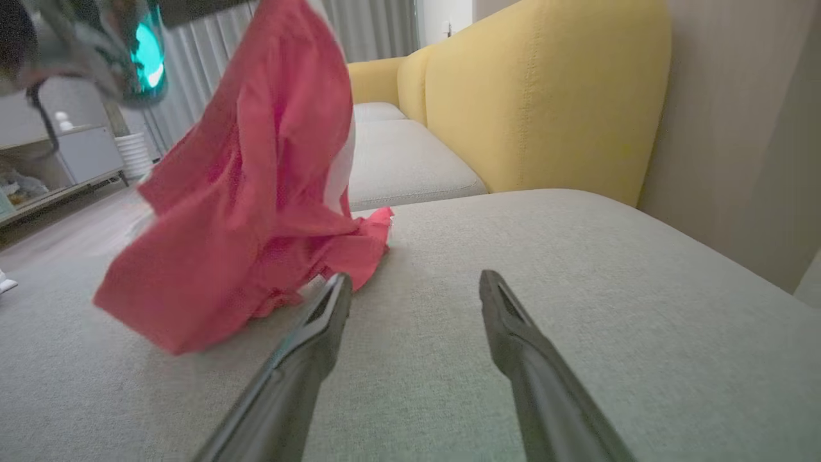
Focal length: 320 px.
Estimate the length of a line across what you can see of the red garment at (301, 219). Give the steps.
True size ≈ 17.4 cm
Opposite edges: (181, 140), (375, 268)
Size in pixels = √((375 - 181)² + (268 - 140)²) = 232 px
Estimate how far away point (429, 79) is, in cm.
139.4
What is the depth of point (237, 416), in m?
0.062
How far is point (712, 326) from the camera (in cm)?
23.5
